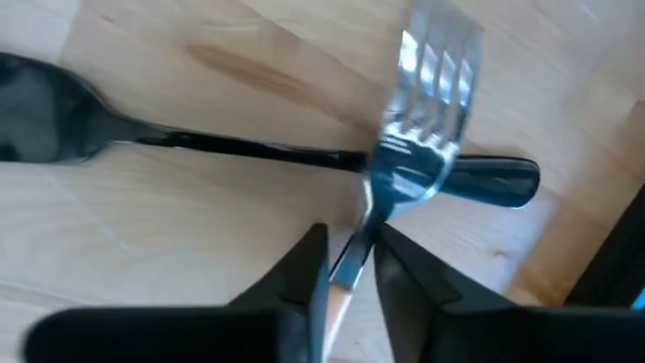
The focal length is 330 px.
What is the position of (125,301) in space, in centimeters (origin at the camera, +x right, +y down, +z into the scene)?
(-6.0, 3.7, 9.8)

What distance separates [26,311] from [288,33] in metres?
0.107

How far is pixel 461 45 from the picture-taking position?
9.7cm

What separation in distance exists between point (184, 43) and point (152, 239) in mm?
55

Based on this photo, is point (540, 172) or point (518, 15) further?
point (540, 172)

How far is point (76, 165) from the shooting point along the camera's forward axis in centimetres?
8.5

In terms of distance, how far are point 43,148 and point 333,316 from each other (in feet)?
0.301

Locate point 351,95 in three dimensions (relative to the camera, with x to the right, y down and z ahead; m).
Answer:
(0.008, -0.025, 0.097)

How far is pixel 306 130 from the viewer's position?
9.7 centimetres

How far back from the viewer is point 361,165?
10.2 centimetres

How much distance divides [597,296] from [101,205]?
0.185 meters

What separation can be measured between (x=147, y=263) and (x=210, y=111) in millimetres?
49

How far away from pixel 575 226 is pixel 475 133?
0.068 metres

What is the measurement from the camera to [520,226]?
0.416 feet

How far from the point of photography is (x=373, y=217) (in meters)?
0.102

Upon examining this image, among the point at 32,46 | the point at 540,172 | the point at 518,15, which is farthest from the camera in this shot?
the point at 540,172

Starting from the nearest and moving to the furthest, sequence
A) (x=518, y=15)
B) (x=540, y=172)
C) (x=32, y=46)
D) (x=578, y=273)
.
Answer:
(x=32, y=46) < (x=518, y=15) < (x=540, y=172) < (x=578, y=273)

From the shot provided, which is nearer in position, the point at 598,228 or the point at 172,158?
the point at 172,158

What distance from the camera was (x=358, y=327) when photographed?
0.121m

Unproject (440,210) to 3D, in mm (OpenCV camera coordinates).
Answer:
(42, 10, 116)

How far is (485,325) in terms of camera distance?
0.048 meters

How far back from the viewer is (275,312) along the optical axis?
0.035 meters

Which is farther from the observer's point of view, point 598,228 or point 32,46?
point 598,228
